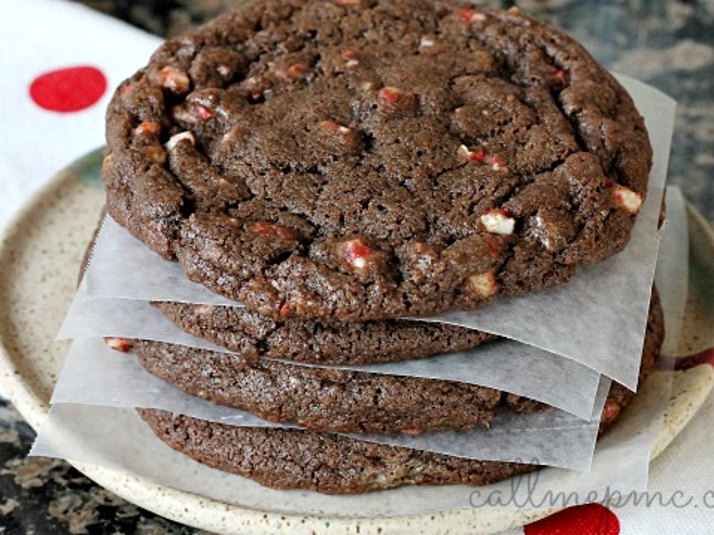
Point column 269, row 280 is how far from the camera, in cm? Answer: 42.6 centimeters
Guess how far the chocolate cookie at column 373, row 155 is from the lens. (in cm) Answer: 45.0 centimeters
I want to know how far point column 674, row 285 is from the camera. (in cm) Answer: 48.5 centimeters
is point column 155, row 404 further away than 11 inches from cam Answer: Yep
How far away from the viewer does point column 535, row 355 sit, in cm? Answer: 43.5 centimeters
